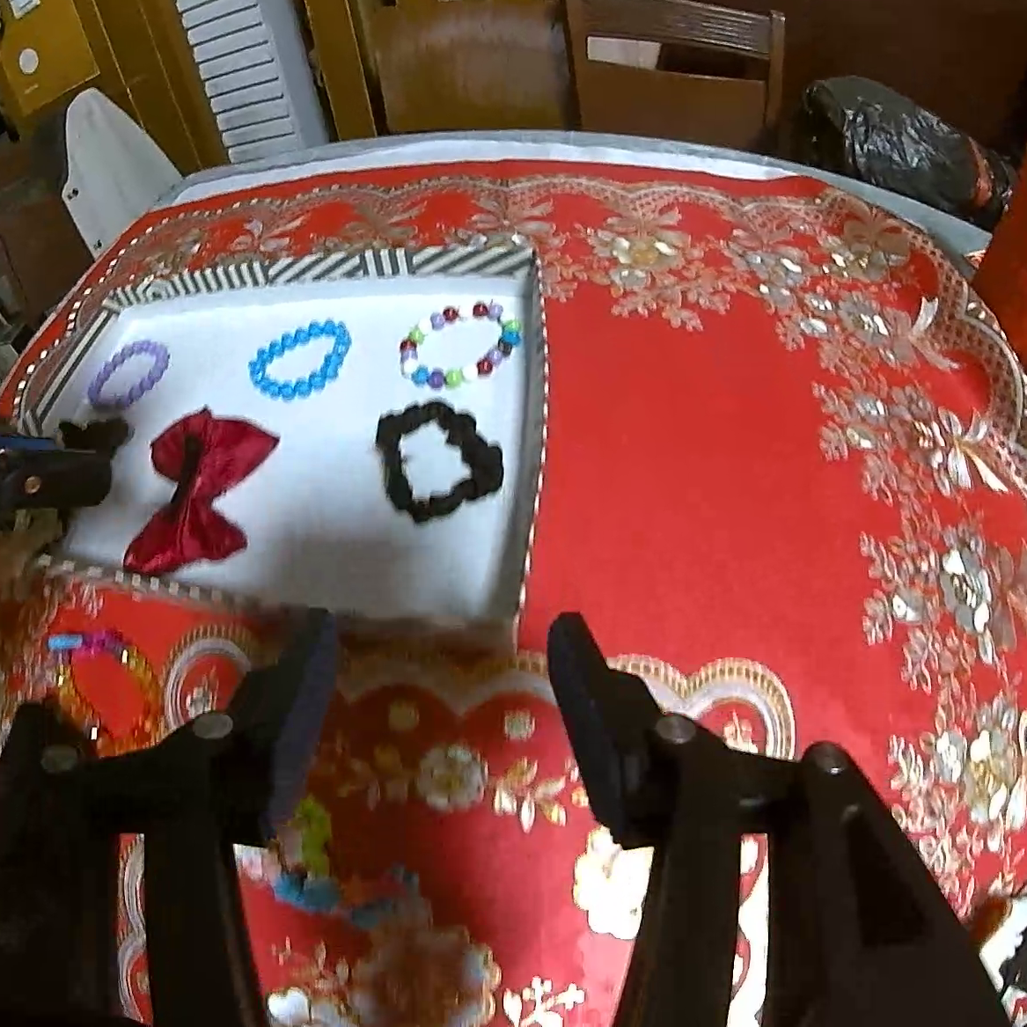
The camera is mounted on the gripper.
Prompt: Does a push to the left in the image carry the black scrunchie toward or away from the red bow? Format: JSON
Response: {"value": "toward"}

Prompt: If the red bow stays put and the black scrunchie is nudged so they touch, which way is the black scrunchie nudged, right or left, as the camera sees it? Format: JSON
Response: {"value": "left"}

